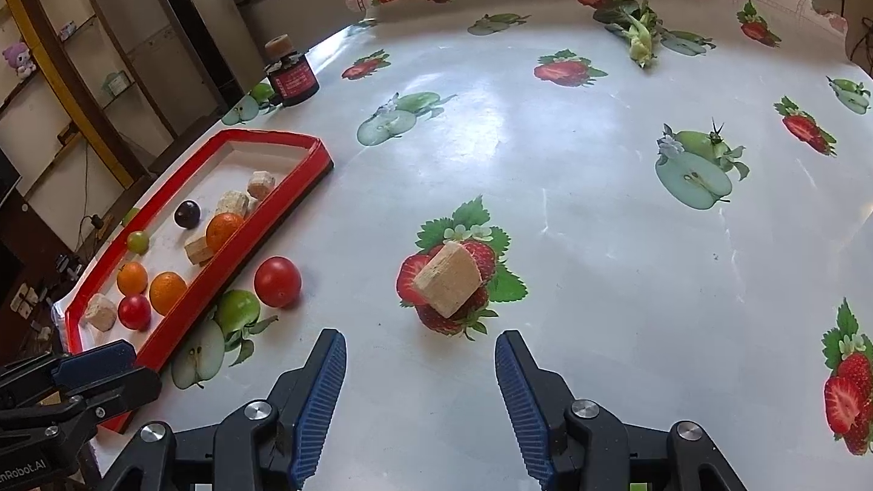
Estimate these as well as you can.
If the pale cut block at pixel <450, 277> tows the tan cap at pixel <278, 47> behind it, which way is the pair heading in the image, left or right? right
If the aim is to nudge the tan cap at pixel <278, 47> so it ends up nearer the pale cut block at pixel <450, 277>, should the gripper contact the tan cap at pixel <278, 47> on its right or left side from the camera's perspective? left
Panning which way, right or left, would bring the red-rimmed white tray at pixel <248, 146> through the centre of the view before it exits? left
